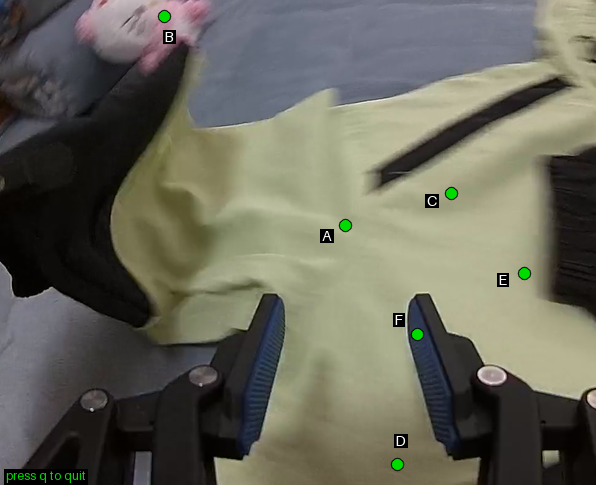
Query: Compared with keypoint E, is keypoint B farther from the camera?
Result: yes
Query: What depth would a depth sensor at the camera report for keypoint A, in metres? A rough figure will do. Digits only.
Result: 0.24
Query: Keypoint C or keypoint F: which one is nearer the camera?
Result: keypoint F
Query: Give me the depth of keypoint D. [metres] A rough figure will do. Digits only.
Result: 0.16
